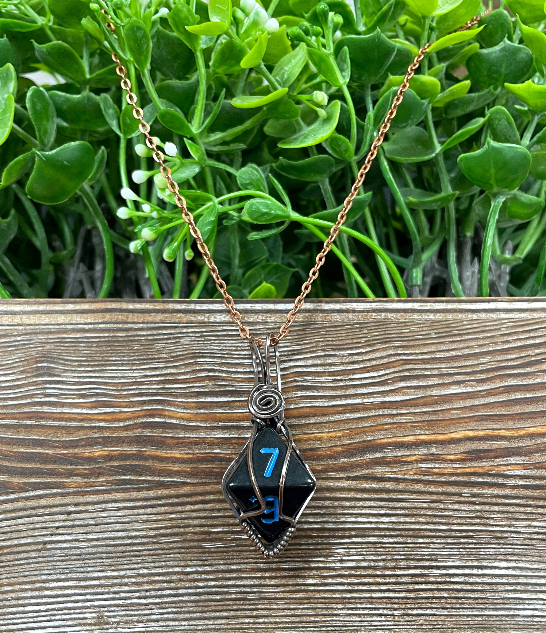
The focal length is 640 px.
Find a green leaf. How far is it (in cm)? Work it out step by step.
Pixel: (496, 166)
Opposite edges: (459, 167), (530, 164)
Apparent size = √((530 − 459)² + (167 − 164)²) = 71 px
True size ≈ 1.4 cm
Depth = focal length × true size / apparent size = 640 × 1.4 / 71 = 12.6 cm
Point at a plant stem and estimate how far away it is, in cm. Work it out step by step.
Pixel: (448, 208)
Opposite edges: (429, 106), (460, 295)
Apparent size = √((460 − 429)² + (295 − 106)²) = 192 px
True size ≈ 4.3 cm
Depth = focal length × true size / apparent size = 640 × 4.3 / 192 = 14.3 cm
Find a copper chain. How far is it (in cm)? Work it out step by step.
Pixel: (334, 227)
Opposite edges: (183, 218), (486, 12)
Apparent size = √((486 − 183)² + (218 − 12)²) = 366 px
True size ≈ 7.7 cm
Depth = focal length × true size / apparent size = 640 × 7.7 / 366 = 13.5 cm
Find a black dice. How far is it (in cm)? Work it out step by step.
Pixel: (271, 483)
Opposite edges: (271, 427), (272, 541)
Apparent size = √((272 − 271)² + (541 − 427)²) = 114 px
True size ≈ 2.1 cm
Depth = focal length × true size / apparent size = 640 × 2.1 / 114 = 11.8 cm
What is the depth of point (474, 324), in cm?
13.0
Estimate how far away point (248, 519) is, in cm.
11.6
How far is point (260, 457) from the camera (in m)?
0.117
